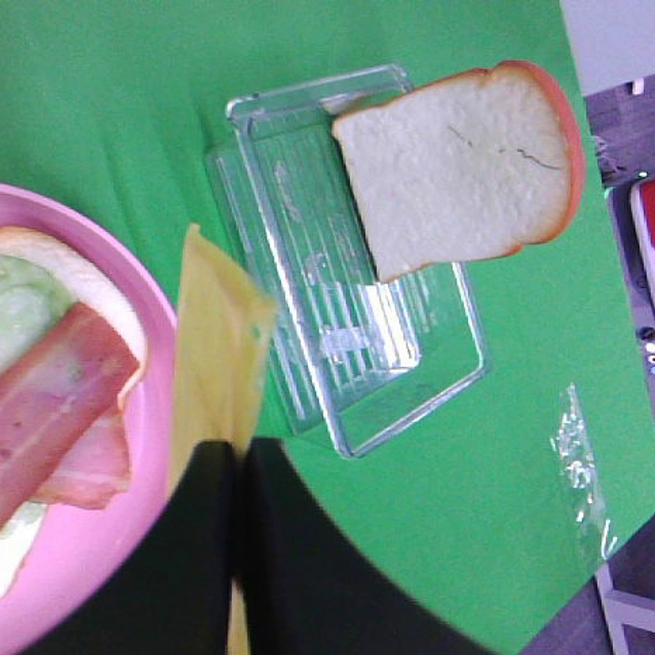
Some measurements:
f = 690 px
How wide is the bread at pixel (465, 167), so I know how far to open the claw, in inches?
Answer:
5.1 inches
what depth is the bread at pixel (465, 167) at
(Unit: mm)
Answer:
380 millimetres
